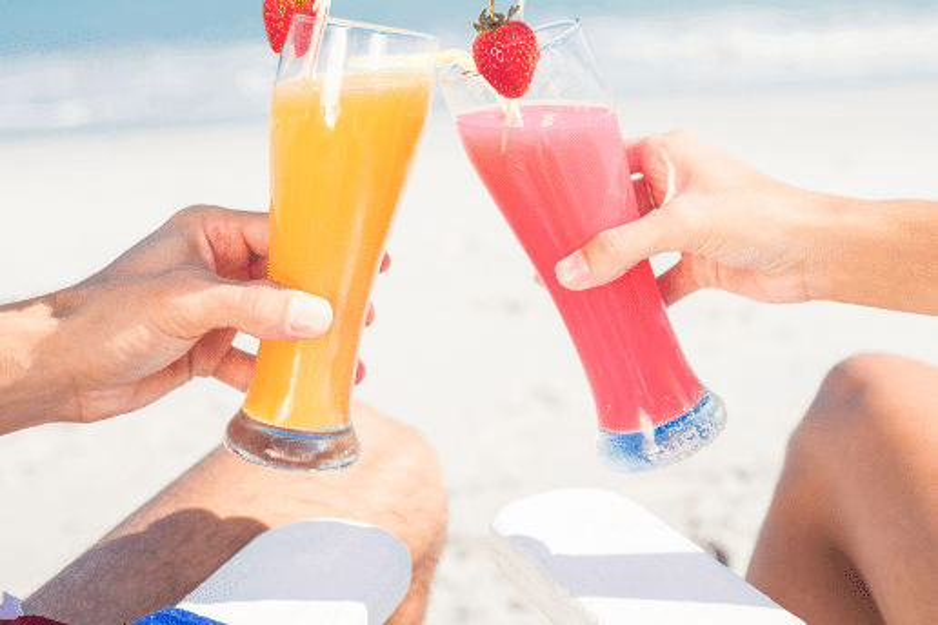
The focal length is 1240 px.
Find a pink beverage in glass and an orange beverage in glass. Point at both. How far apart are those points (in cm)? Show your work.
Pink beverage in glass: at (560, 217), depth ~ 57.4 cm
Orange beverage in glass: at (331, 228), depth ~ 55.5 cm
Gap in the image plane ~ 10.4 cm
Depth gap = 57.4 - 55.5 = 1.9 cm
Straight-line distance = sqrt(gap in the image plane**2 + depth gap**2) = sqrt(10.4**2 + 1.9**2) = 10.6 cm
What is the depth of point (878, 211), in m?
0.573
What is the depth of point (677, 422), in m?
0.614
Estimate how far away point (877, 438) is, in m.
0.572
